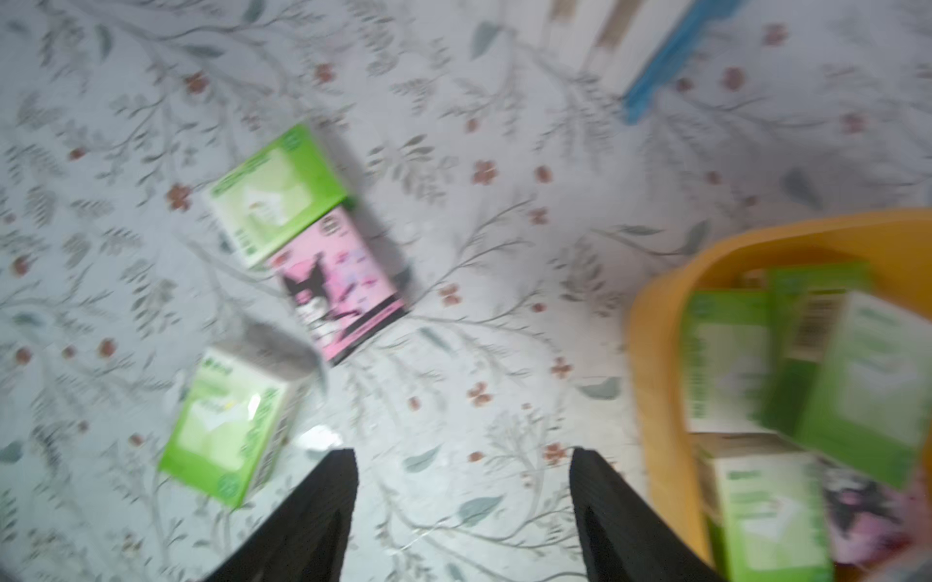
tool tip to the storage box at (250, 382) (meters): 0.153
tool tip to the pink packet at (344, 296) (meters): 0.124
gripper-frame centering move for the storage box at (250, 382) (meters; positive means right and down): [-0.122, 0.042]
